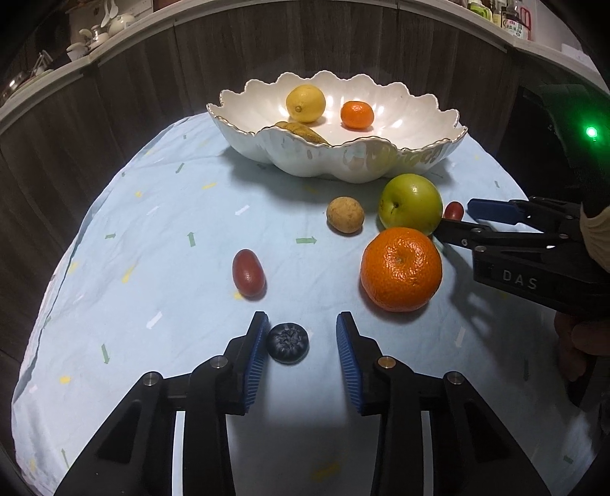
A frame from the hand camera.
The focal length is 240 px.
The depth of pixel (122, 258) is 15.6cm.
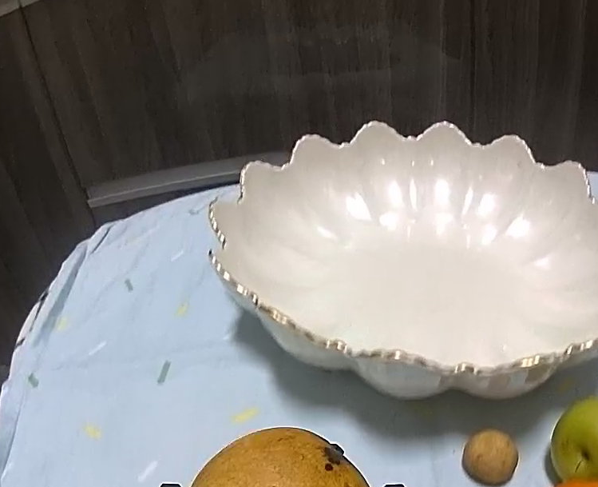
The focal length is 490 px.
The depth of pixel (43, 335) is 32.6cm.
